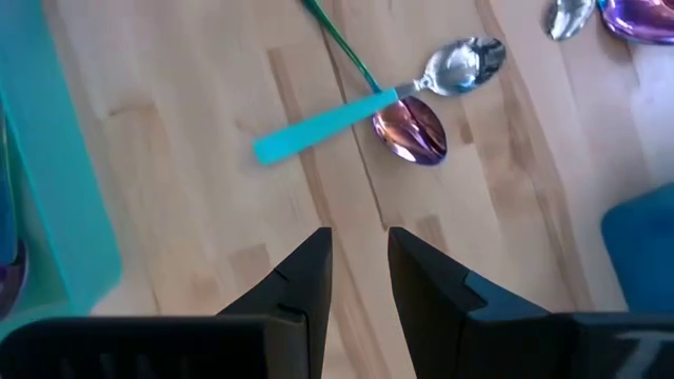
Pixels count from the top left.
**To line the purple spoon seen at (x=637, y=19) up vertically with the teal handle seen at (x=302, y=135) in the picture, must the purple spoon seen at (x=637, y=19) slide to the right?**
No.

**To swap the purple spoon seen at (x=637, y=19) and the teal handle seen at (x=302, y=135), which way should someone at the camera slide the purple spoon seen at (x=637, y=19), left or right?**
Left.

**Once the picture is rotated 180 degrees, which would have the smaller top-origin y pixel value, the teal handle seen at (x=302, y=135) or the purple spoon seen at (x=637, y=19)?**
The teal handle.

